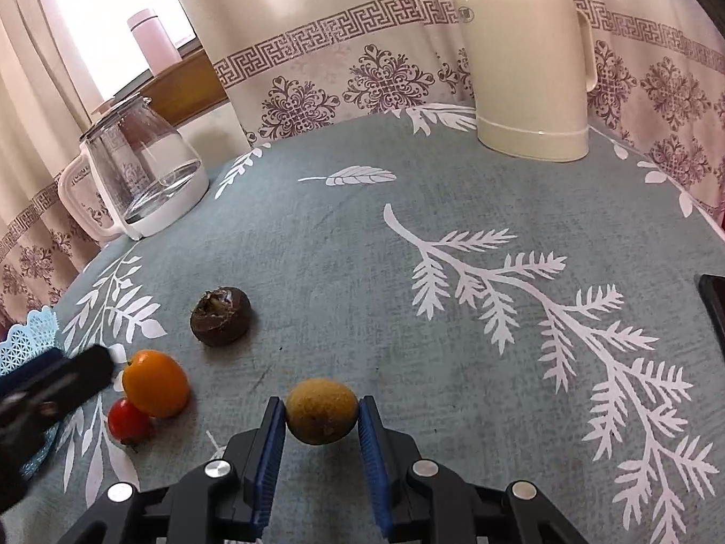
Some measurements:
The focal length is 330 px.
Could you estimate how far the kiwi is from the camera (centimetres)? A rough figure will do. Digits only.
11
